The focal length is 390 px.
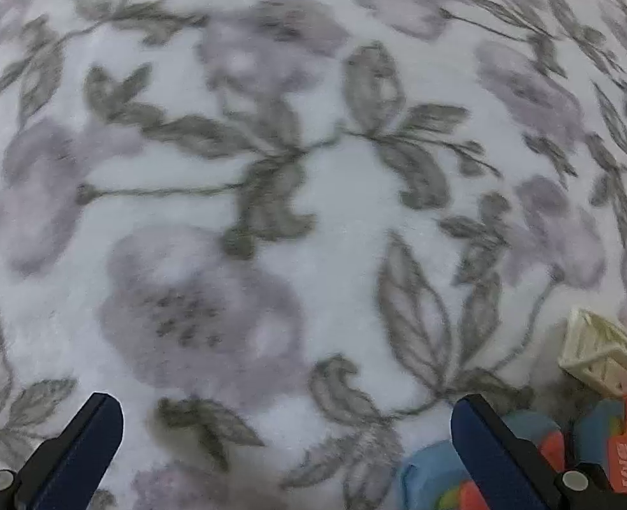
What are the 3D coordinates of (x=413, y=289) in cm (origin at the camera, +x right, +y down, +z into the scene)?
(3.7, 1.2, 13.9)

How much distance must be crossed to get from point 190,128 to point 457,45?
0.135m

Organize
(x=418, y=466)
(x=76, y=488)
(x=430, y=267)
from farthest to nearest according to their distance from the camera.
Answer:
(x=430, y=267), (x=418, y=466), (x=76, y=488)

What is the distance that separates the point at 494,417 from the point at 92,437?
10.7cm

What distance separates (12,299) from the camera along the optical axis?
113 millimetres

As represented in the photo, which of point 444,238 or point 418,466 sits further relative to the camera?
point 444,238

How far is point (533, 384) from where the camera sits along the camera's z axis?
14.2 centimetres

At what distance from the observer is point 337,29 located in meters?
0.155

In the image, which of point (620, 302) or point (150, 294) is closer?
point (150, 294)

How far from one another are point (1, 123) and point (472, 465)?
0.710 ft

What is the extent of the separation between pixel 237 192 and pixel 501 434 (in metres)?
0.112

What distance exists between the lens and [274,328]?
12.9 cm

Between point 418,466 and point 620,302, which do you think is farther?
point 620,302

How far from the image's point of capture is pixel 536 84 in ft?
0.567

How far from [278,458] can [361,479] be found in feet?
0.105

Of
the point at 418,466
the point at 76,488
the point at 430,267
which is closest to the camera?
the point at 76,488

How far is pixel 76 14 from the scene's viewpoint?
137mm

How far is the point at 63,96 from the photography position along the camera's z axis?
0.425ft

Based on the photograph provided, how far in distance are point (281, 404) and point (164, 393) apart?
0.040 metres

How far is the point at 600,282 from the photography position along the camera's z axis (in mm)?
158

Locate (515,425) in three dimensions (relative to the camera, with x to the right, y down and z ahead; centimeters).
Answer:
(7.9, 6.3, 12.5)

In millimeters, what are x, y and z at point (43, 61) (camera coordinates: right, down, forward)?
(-120, -92, 131)

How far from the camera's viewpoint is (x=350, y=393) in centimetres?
12.9
